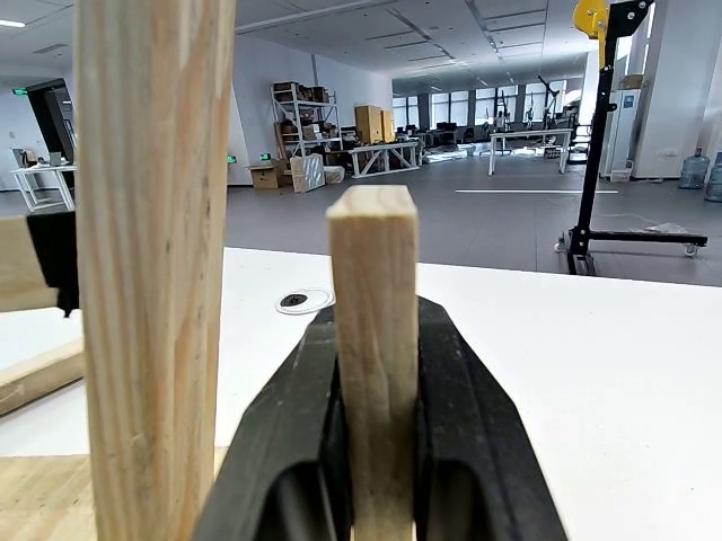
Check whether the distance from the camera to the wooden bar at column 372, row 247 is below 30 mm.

no

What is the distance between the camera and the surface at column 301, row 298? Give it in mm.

Around 421 mm.

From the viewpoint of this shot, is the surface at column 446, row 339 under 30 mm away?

no

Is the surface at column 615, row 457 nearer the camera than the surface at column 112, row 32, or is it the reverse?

I'd say the surface at column 112, row 32.

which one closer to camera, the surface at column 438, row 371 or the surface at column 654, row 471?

The surface at column 438, row 371, I think.

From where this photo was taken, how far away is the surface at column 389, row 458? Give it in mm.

61 mm, roughly.

